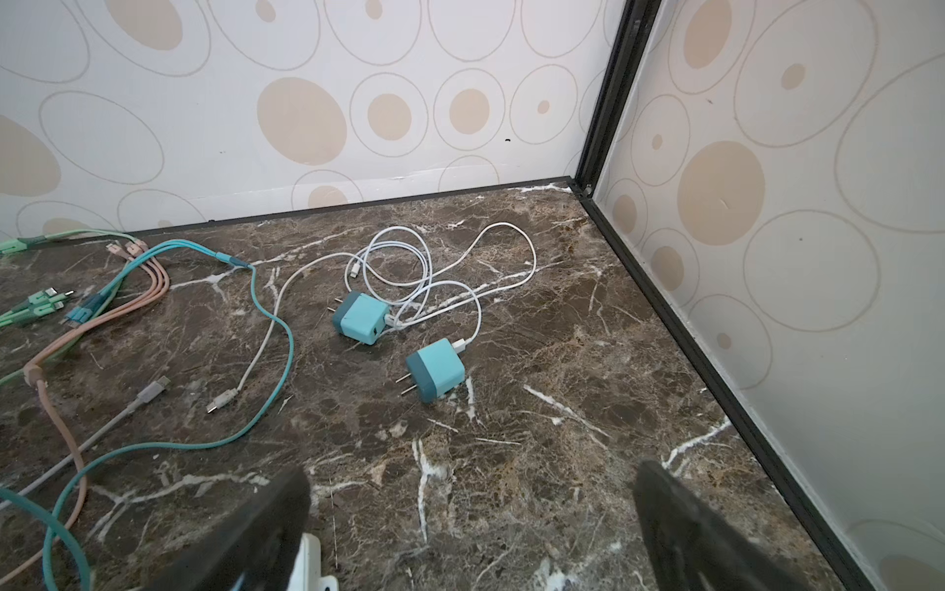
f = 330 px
What's farther from the viewpoint: the small white power strip or the teal plug at [359, 323]? Answer: teal plug
In the real world, how wide is the teal plug at [359, 323]? In cm, please. Number only. Answer: 5.1
What is the true 3D distance from the teal plug at [359, 323] to the small white power strip at [306, 569]? In cm, please. Number only. Answer: 18.3
